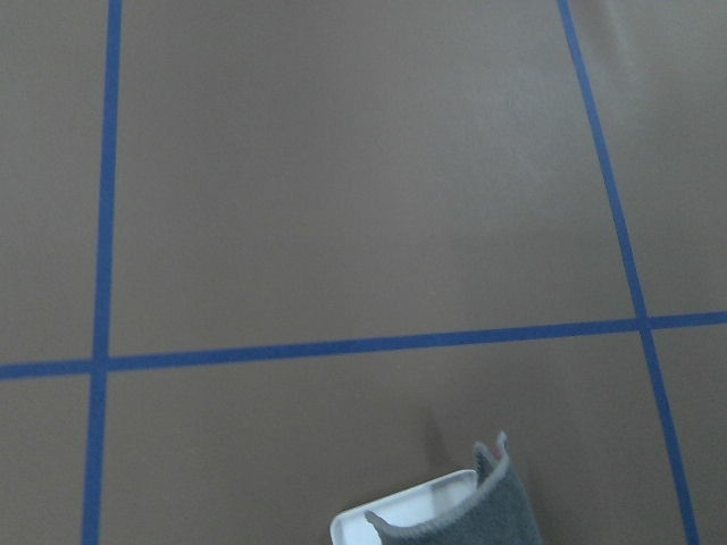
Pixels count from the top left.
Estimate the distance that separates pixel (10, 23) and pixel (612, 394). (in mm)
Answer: 544 mm.
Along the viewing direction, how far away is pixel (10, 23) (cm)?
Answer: 40.7 cm.
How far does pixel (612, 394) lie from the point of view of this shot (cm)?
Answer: 39.8 cm.
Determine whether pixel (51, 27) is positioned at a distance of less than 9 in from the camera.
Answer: No.
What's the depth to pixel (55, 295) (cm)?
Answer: 35.4 cm.
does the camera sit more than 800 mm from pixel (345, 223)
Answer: No.
